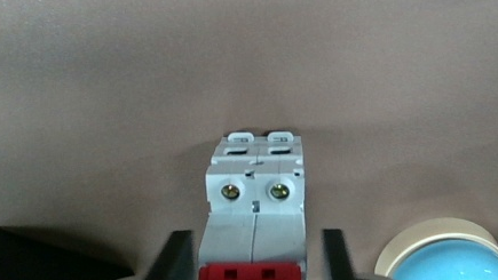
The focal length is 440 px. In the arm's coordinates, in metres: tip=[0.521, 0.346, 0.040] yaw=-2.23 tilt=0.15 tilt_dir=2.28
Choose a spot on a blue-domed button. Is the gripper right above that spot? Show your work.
Blue-domed button: at (455, 278)
Spot straight below the gripper: (256, 251)
Error right in the picture ≈ 0.080 m
Error up in the picture ≈ -0.023 m
Picture right, in the arm's axes = (cos(yaw), sin(yaw)) = (cos(-2.23), sin(-2.23)) = (-0.612, -0.790)
Picture up, in the arm's axes = (-sin(yaw), cos(yaw)) = (0.790, -0.612)
Move = error right × picture right + error up × picture up = 0.080 × (-0.612, -0.790) + (-0.023) × (0.790, -0.612) = (-0.067, -0.049) m
Target = tip + move = (0.521, 0.346) + (-0.067, -0.049) = (0.454, 0.297) m
Length of the move = √((-0.067)² + (-0.049)²) = 0.083 m
Lined up (within 0.02 m)? 0.083 ≥ 0.02, so no
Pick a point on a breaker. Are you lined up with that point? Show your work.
Breaker: at (254, 262)
Spot straight below the gripper: (256, 251)
Error right in the picture ≈ 0.001 m
Error up in the picture ≈ 0.010 m, ignoring height (the point only appears below the landing spot because of the viewpoint)
Picture right, in the arm's axes = (cos(yaw), sin(yaw)) = (cos(-2.23), sin(-2.23)) = (-0.612, -0.790)
Picture up, in the arm's axes = (-sin(yaw), cos(yaw)) = (0.790, -0.612)
Move = error right × picture right + error up × picture up = 0.001 × (-0.612, -0.790) + 0.010 × (0.790, -0.612) = (0.007, -0.007) m
Target = tip + move = (0.521, 0.346) + (0.007, -0.007) = (0.528, 0.339) m
Length of the move = √(0.007² + (-0.007)²) = 0.010 m
Lined up (within 0.02 m)? 0.010 < 0.02, so yes
